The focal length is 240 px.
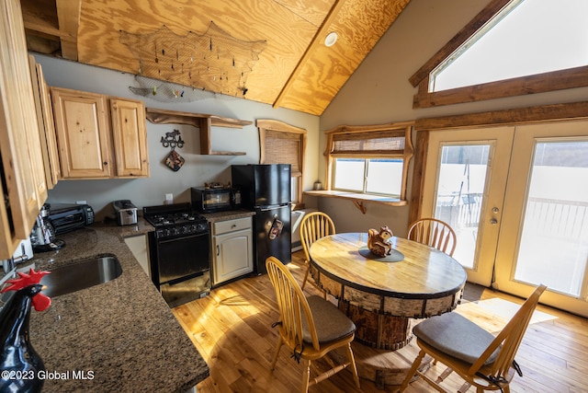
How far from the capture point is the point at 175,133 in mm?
2881

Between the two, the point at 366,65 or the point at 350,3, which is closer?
the point at 350,3

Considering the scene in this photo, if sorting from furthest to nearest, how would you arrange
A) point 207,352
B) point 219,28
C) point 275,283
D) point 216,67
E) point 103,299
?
1. point 216,67
2. point 219,28
3. point 207,352
4. point 275,283
5. point 103,299

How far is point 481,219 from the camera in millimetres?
2824

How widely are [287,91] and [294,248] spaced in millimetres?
2482

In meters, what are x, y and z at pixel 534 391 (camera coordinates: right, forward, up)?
(1.64, 1.66, -1.33)

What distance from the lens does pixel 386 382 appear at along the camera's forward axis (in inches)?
67.8

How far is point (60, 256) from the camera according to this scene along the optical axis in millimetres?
1604

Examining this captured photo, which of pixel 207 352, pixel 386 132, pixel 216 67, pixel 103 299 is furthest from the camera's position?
pixel 386 132

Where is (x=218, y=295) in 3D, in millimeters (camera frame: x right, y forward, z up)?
(-871, 2789, -1140)

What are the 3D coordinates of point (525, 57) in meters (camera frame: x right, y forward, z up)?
(2.34, 2.44, 1.40)

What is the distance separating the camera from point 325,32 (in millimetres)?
2855

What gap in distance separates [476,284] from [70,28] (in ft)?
15.2

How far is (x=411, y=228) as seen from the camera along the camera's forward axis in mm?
2588

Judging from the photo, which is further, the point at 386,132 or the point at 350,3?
the point at 386,132

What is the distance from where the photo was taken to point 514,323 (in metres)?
1.09

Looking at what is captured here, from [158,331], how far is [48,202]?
7.39ft

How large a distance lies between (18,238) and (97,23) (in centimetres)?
231

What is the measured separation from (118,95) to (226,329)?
8.41ft

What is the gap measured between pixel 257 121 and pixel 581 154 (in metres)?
3.53

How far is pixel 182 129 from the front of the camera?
2939 mm

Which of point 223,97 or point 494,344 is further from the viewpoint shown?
point 223,97

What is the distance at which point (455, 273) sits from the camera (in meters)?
1.66
